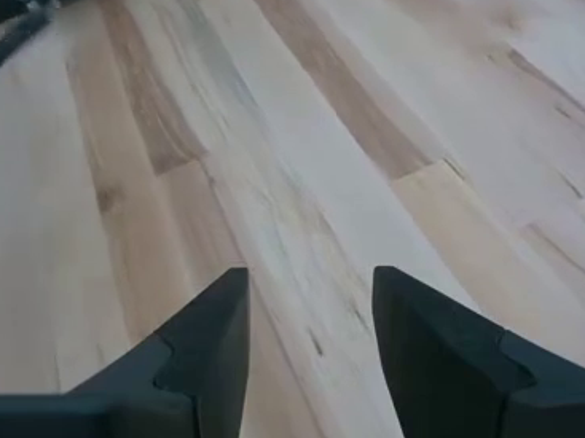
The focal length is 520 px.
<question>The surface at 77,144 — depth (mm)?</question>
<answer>384</answer>
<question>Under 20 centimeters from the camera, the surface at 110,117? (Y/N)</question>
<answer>N</answer>
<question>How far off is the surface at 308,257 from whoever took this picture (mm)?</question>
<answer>300</answer>
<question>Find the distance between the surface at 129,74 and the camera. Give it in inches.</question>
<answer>16.5</answer>
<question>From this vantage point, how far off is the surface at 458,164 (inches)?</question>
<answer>12.5</answer>
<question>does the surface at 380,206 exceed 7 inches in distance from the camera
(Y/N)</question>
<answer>Y</answer>
